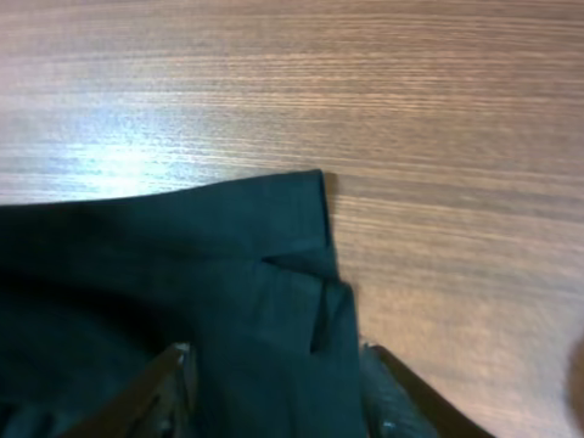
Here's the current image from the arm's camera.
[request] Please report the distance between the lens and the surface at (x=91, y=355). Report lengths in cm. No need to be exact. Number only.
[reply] 28
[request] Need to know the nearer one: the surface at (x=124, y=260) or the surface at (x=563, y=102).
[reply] surface at (x=563, y=102)
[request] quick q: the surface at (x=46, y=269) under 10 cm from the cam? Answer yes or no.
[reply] no
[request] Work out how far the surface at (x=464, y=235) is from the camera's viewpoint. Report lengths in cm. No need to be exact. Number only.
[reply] 24
